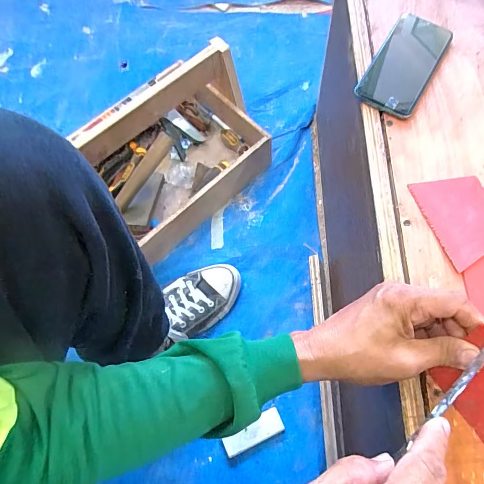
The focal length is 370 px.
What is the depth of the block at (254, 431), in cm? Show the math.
Edge pixels: (224, 449), (281, 418)
Actual size: about 11.1 cm
Size in pixels = sqrt((281 - 224)^2 + (449 - 418)^2) = 65 px
Depth = focal length * actual size / size in pixels = 370 * 11.1 / 65 = 63.2 cm
